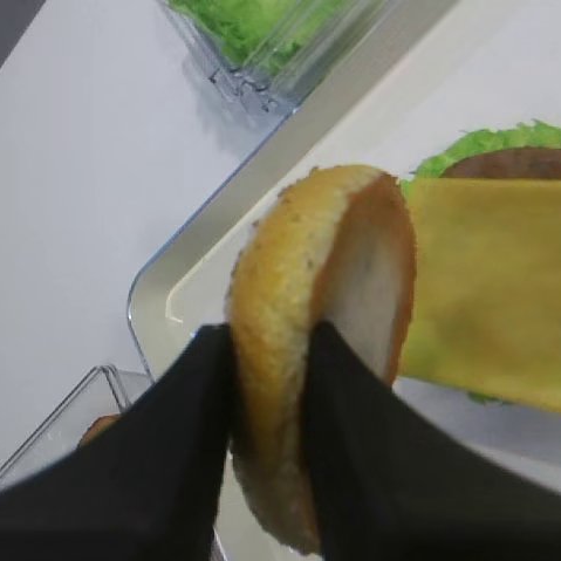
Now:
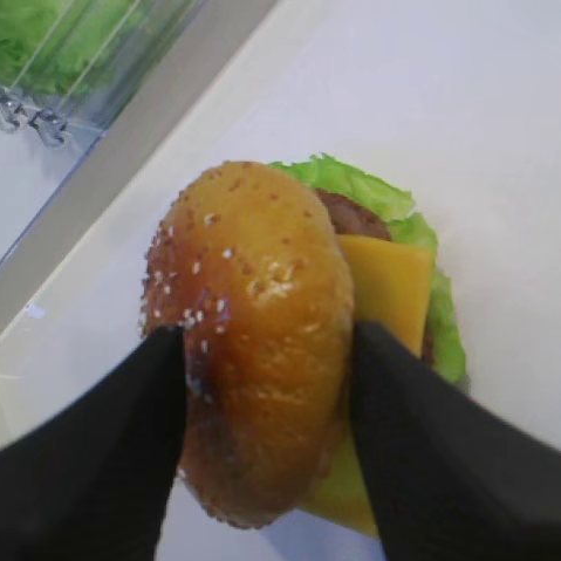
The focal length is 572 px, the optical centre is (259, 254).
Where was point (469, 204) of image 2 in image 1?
out of view
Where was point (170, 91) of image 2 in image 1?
[360, 72]
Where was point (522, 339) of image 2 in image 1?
out of view
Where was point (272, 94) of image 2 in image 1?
[459, 74]
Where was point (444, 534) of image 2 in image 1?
on the gripper
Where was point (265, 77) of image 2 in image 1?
[451, 60]
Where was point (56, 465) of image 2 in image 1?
on the gripper
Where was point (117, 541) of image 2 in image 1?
on the gripper
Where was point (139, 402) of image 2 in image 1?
on the gripper
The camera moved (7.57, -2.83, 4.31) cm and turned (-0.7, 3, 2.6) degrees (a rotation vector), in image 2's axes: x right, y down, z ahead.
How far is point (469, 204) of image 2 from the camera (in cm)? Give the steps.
Match in image 1: out of view, so can't triangulate
Estimated depth ≈ 20.0 cm
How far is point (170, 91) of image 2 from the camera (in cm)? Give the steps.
Match in image 1: (360, 72)
Lens distortion: small
Corrected for the turn = (360, 72) rotated by (0.7, -3, -2.6) degrees = (321, 62)
Disparity in x = 321 − 170 = 151 px
Pixels from centre = 321 − 259 = 62 px
Depth = (focal length × move right − pixels from centre × move ahead) / disparity = (572 × 7.57 − 62 × 4.31) / 151 = (4330.04 − 267.22) / 151 = 4062.82 / 151 = 26.9 cm
